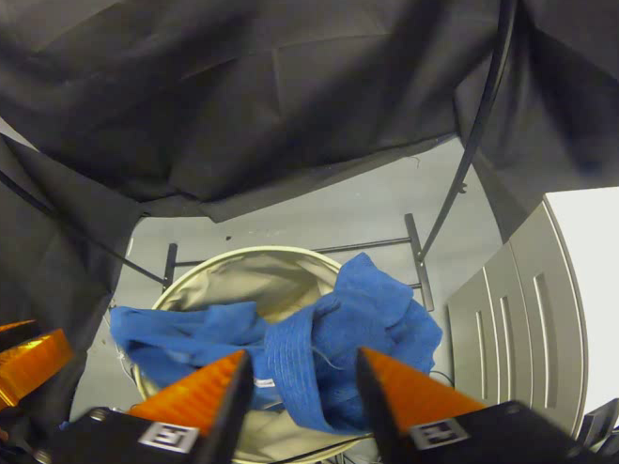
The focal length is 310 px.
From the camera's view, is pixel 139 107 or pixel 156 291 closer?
pixel 139 107

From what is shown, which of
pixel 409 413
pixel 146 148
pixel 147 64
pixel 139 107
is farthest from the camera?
pixel 146 148

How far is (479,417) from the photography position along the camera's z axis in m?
0.065

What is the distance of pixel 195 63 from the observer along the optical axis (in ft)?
2.078

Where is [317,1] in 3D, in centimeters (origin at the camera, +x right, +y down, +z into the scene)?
(2.2, -63.7, 52.8)

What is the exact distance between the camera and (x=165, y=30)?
52.2 cm

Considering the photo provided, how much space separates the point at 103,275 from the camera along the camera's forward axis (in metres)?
1.118

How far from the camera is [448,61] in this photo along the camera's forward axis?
28.75 inches

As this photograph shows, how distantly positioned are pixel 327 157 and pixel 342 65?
1.262ft

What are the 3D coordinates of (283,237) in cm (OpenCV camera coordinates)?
(-9.3, 2.1, 106.8)

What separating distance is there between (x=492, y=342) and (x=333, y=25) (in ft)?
2.915

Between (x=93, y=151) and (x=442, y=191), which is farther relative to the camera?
(x=442, y=191)

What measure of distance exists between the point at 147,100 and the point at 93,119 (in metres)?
0.201

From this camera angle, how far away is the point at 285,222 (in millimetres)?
1092

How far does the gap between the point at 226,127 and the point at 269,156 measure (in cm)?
18.7

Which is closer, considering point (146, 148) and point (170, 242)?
point (146, 148)

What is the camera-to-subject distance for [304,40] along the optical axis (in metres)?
0.628

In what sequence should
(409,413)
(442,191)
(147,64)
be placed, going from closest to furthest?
(409,413) → (147,64) → (442,191)

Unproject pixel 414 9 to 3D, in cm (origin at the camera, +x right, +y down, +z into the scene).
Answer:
(28.5, -66.4, 55.0)

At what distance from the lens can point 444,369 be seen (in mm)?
732

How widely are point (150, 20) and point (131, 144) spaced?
46.7 cm

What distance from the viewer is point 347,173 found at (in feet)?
3.518

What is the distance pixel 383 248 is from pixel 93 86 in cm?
107.1
